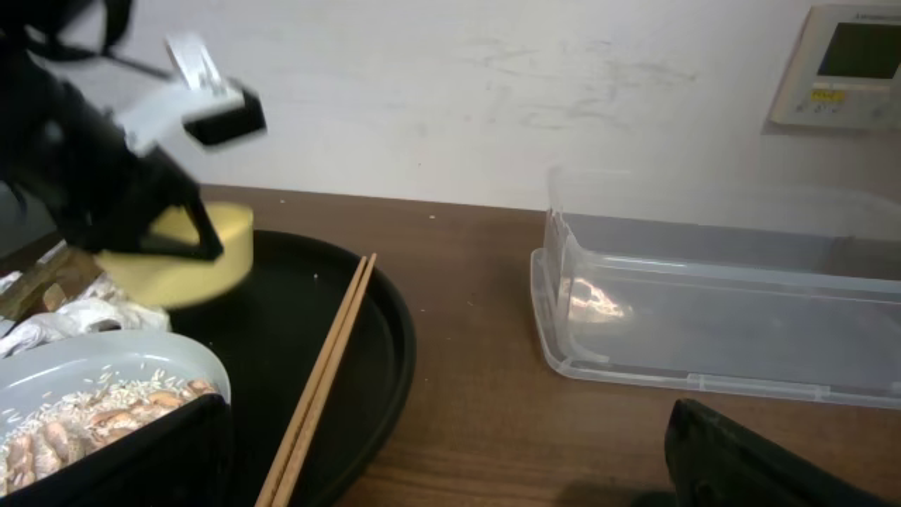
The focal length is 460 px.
left or right the crumpled napkin at <64, 323>:
left
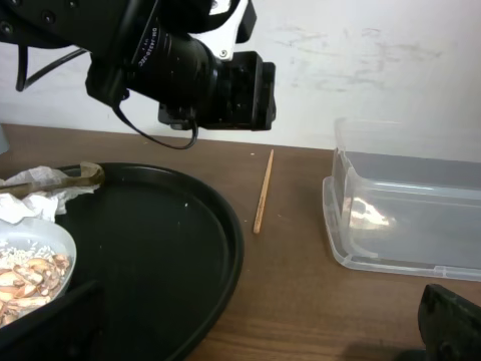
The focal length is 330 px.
left or right the napkin at <0, 205>:
left
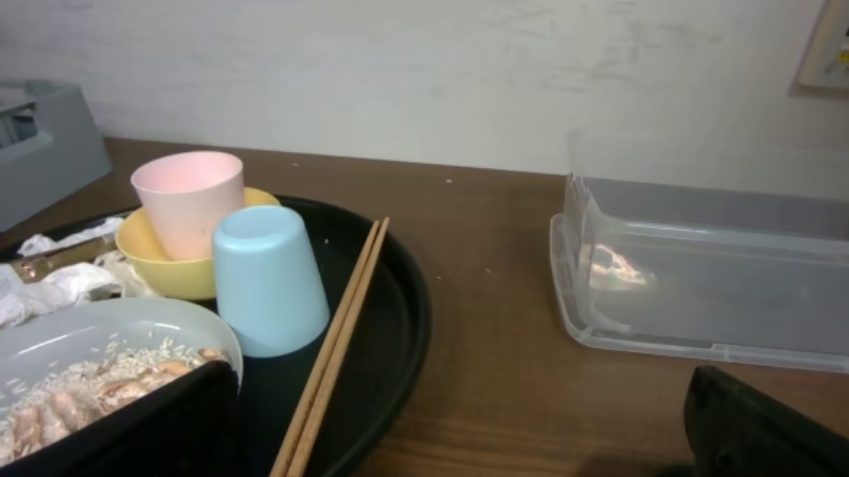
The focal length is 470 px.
left or right the blue cup at <271, 281>:
left
